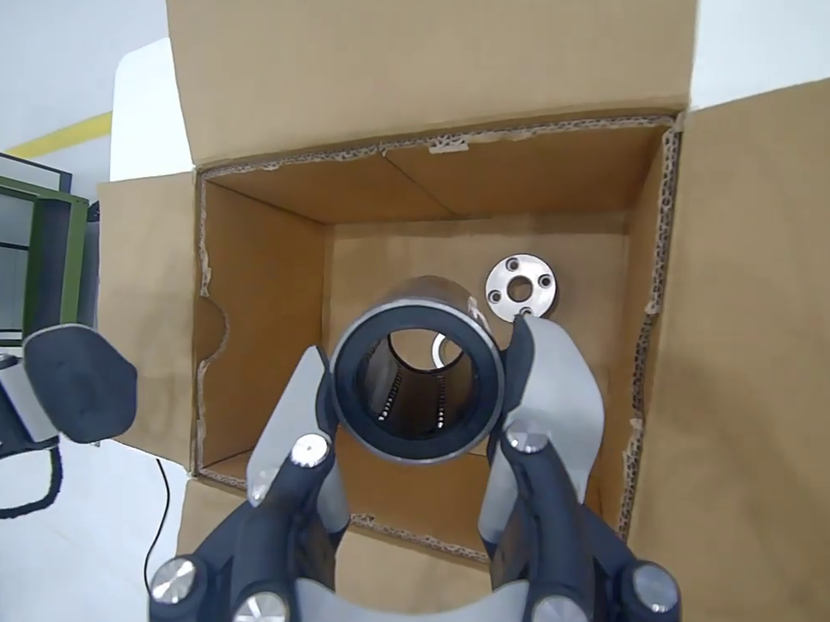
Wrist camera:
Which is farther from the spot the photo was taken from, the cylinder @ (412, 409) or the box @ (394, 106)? The box is the more distant one.
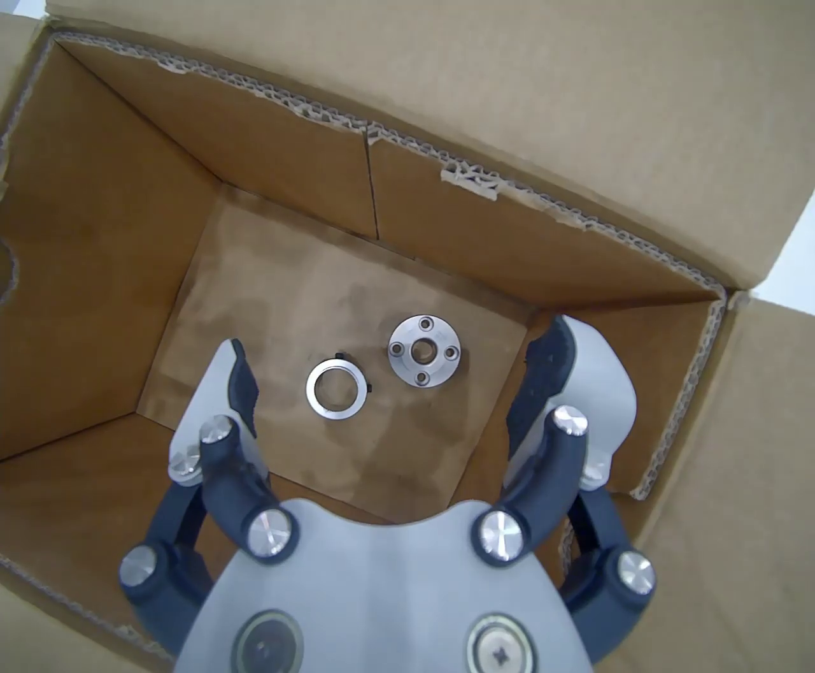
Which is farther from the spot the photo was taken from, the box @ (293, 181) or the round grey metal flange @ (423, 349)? The round grey metal flange is the more distant one.
